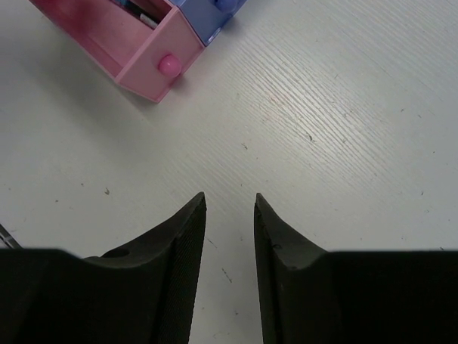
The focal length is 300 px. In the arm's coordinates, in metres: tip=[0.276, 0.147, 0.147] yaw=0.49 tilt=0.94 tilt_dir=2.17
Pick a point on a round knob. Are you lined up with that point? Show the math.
Round knob: at (170, 66)
Spot straight below the gripper: (256, 190)
Offset right in the picture ≈ -0.071 m
Offset up in the picture ≈ 0.107 m
Picture right, in the arm's axes = (cos(yaw), sin(yaw)) = (cos(0.49), sin(0.49)) = (0.882, 0.471)
Picture up, in the arm's axes = (-sin(yaw), cos(yaw)) = (-0.471, 0.882)
Move = offset right * picture right + offset up * picture up = -0.071 * (0.882, 0.471) + 0.107 * (-0.471, 0.882) = (-0.113, 0.061) m
Goal = tip + move = (0.276, 0.147) + (-0.113, 0.061) = (0.163, 0.208) m
Length of the move = sqrt((-0.113)^2 + 0.061^2) = 0.128 m
Lined up (within 0.02 m)? 0.128 >= 0.02, so no
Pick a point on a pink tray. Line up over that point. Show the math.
Pink tray: at (128, 49)
Spot straight below the gripper: (256, 190)
Offset right in the picture ≈ -0.132 m
Offset up in the picture ≈ 0.142 m
Picture right, in the arm's axes = (cos(yaw), sin(yaw)) = (cos(0.49), sin(0.49)) = (0.882, 0.471)
Picture up, in the arm's axes = (-sin(yaw), cos(yaw)) = (-0.471, 0.882)
Move = offset right * picture right + offset up * picture up = -0.132 * (0.882, 0.471) + 0.142 * (-0.471, 0.882) = (-0.183, 0.063) m
Goal = tip + move = (0.276, 0.147) + (-0.183, 0.063) = (0.093, 0.210) m
Length of the move = sqrt((-0.183)^2 + 0.063^2) = 0.194 m
Lined up already (within 0.02 m)? 0.194 >= 0.02, so no
